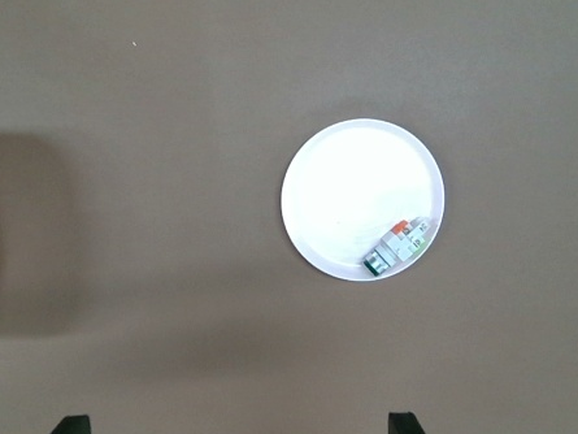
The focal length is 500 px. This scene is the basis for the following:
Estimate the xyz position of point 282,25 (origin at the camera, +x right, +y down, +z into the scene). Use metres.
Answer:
(-0.008, -0.217, 0.579)

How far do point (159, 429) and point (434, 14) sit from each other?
600 mm

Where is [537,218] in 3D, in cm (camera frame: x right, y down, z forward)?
(28.7, 0.3, 58.8)

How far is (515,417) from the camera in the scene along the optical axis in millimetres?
611

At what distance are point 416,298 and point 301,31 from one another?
337 millimetres

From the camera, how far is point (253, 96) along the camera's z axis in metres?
0.587

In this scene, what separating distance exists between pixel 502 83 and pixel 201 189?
36.3 cm

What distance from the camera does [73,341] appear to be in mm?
622

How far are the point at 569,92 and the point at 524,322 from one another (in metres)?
0.268

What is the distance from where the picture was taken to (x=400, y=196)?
1.923ft

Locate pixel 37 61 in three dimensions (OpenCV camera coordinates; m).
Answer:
(-0.299, -0.184, 0.592)

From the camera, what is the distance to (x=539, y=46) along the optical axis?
57.2 cm

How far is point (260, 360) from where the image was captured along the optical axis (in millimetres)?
615

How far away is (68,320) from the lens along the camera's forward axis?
24.39 inches

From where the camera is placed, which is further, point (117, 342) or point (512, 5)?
point (117, 342)

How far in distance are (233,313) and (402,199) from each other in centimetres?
24.4

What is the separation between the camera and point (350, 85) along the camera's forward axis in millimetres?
582

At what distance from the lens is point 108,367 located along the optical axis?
2.045 ft

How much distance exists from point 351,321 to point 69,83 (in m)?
0.440
